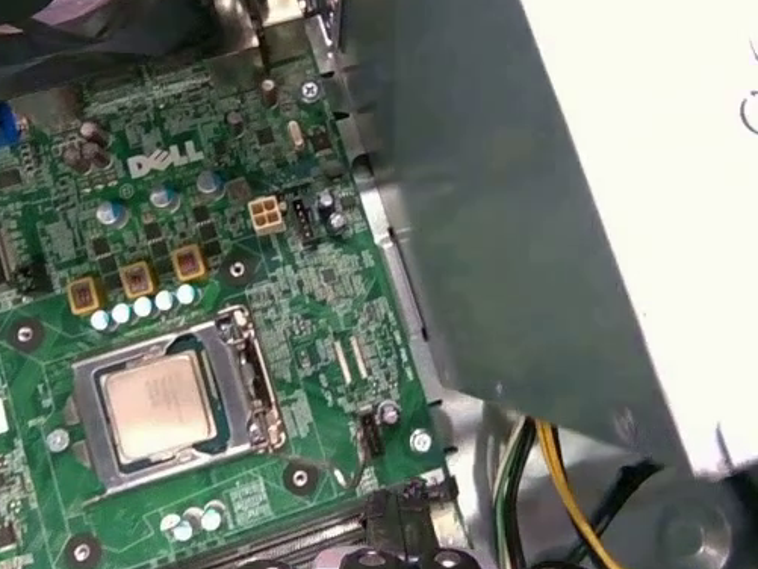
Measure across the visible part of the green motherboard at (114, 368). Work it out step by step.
Actual size: about 16.1 cm
Edges: (30, 124), (181, 562)
Size in pixels = sqrt((181 - 30)^2 + (562 - 124)^2) = 463 px
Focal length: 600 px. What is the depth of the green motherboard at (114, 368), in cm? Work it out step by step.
Depth = focal length * actual size / size in pixels = 600 * 16.1 / 463 = 20.9 cm
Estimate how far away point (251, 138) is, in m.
0.219
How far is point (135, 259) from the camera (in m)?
0.210
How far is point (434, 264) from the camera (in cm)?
17.9
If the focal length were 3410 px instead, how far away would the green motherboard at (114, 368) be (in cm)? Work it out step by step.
Depth = focal length * actual size / size in pixels = 3410 * 16.1 / 463 = 118.6 cm
